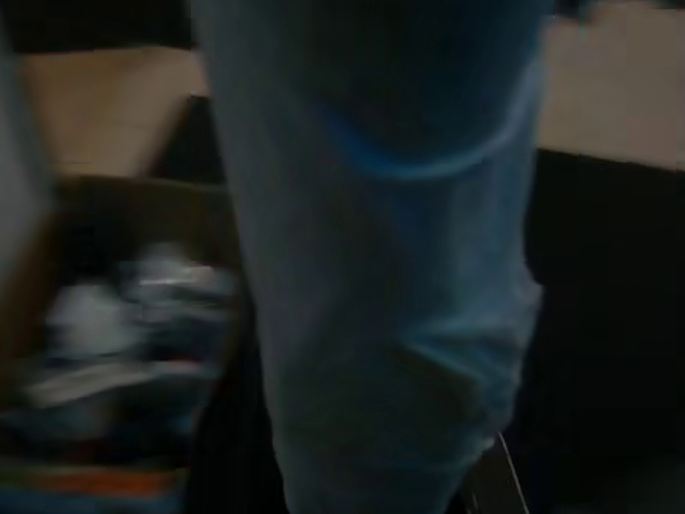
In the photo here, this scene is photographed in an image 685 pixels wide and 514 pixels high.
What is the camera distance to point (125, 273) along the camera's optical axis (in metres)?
0.75

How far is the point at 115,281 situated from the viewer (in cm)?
73.3

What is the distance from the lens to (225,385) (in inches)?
2.95

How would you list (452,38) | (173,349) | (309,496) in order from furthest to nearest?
(173,349), (309,496), (452,38)

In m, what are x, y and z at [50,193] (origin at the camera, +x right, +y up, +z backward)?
(-0.352, 0.077, -0.718)

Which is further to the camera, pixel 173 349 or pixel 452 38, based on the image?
pixel 173 349

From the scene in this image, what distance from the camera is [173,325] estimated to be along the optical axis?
692 millimetres

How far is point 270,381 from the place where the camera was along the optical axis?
6.0 cm

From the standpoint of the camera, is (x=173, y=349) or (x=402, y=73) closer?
(x=402, y=73)

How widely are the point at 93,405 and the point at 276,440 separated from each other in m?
0.60

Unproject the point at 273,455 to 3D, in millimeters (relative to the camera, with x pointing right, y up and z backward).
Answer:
(-7, -21, -66)

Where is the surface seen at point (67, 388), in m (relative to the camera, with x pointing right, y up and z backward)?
(-0.273, -0.131, -0.598)

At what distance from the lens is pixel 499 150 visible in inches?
1.85

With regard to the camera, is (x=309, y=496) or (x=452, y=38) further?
(x=309, y=496)

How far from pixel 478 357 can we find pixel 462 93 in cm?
2.3

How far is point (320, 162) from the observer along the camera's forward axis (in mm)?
46

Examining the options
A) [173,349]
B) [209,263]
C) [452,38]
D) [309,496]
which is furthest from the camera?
[209,263]

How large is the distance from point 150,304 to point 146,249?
0.12m

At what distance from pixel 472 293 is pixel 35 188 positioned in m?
0.73

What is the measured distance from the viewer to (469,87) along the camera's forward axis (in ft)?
0.14

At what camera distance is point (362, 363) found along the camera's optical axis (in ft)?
0.18
